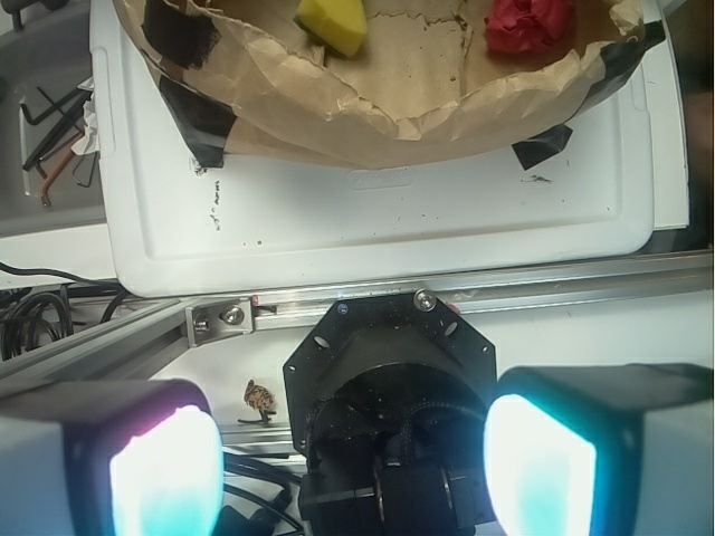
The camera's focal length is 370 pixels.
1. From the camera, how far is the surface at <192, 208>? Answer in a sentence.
In camera coordinates, the surface at <192, 208> has a depth of 28.9 cm.
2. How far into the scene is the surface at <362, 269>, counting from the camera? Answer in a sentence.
The estimated depth of the surface at <362, 269> from the camera is 28.3 cm.
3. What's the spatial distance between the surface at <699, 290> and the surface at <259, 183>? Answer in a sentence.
Between the surface at <699, 290> and the surface at <259, 183>, the distance is 37.2 cm.
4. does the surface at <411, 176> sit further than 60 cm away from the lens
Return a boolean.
False
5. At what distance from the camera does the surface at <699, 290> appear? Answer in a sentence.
From where the picture was taken, the surface at <699, 290> is about 27.6 cm away.
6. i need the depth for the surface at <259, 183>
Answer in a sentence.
The camera depth at the surface at <259, 183> is 28.9 cm.
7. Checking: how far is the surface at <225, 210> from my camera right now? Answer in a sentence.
Along the camera's viewing axis, the surface at <225, 210> is 28.8 cm out.
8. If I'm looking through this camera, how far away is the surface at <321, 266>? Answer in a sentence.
From the lens, the surface at <321, 266> is about 28.4 cm away.
